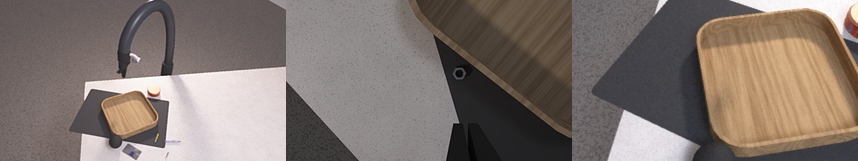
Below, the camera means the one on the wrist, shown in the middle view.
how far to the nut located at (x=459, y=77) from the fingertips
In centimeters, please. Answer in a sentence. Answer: The distance from the fingertips to the nut located at (x=459, y=77) is 14.2 centimeters.
